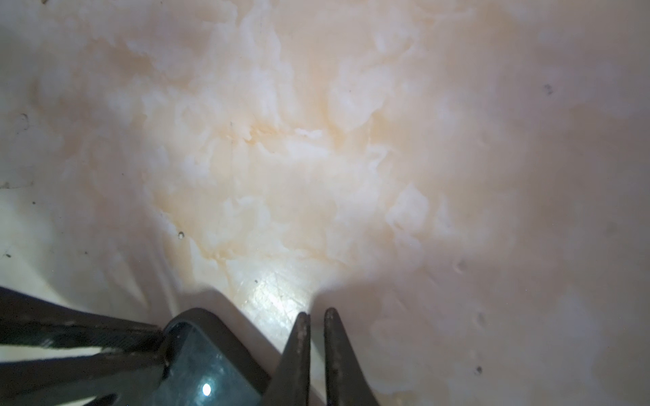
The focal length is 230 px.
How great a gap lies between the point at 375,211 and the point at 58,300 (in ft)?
0.616

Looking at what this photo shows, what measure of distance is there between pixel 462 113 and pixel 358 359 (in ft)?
0.331

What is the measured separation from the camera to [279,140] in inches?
4.17

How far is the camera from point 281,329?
10.2cm

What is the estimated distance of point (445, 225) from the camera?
0.289 feet

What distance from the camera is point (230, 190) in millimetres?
111

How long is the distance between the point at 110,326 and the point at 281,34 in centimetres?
14.2

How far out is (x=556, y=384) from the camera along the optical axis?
0.078 metres

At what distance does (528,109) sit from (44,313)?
0.193 metres

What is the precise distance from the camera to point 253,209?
10.7cm

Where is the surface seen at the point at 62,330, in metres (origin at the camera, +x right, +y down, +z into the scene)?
(-0.096, 0.049, 0.087)

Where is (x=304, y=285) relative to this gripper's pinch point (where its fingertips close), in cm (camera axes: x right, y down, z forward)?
(-0.4, -1.2, 0.6)

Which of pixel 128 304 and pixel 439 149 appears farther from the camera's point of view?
pixel 128 304

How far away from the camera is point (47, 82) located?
0.145m

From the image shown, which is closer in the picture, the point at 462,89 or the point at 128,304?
the point at 462,89

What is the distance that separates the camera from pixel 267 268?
0.104 m

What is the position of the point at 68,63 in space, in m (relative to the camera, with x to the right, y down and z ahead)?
(-0.153, -0.075, 0.141)

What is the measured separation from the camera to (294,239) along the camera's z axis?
10.2 cm

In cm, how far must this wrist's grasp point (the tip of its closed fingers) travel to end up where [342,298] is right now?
1.5

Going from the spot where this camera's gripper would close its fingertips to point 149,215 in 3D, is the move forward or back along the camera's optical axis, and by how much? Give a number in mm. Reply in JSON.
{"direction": "forward", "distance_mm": 27}

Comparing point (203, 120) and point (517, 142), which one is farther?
point (203, 120)

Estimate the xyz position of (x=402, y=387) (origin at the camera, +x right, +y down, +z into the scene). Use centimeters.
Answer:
(3.4, 7.1, 8.9)

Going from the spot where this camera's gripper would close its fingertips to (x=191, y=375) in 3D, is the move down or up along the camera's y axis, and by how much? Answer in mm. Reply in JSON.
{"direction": "down", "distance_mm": 29}

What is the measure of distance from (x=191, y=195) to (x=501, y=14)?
0.497ft

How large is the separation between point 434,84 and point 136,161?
0.497 ft
